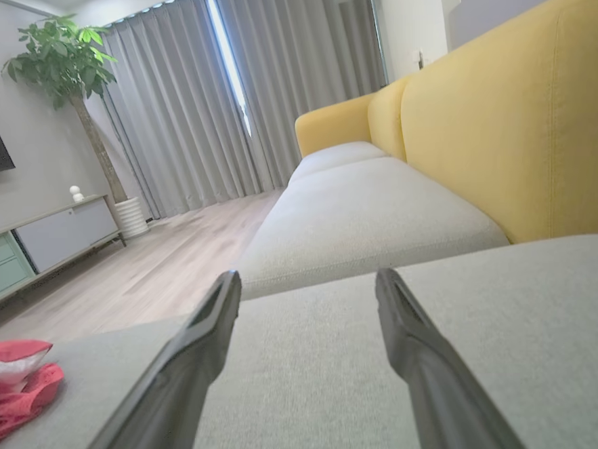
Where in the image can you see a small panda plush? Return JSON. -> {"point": null}
Which object, pixel (281, 136) or pixel (190, 297), has more distance to the camera? Return JSON. -> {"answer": "pixel (281, 136)"}
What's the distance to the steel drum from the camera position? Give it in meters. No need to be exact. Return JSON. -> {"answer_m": null}
Estimate depth: pixel (476, 195). Give it in meters. No need to be exact. Return JSON. -> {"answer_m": 0.8}
Locate a potted plant with one point. Return JSON. -> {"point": [67, 71]}
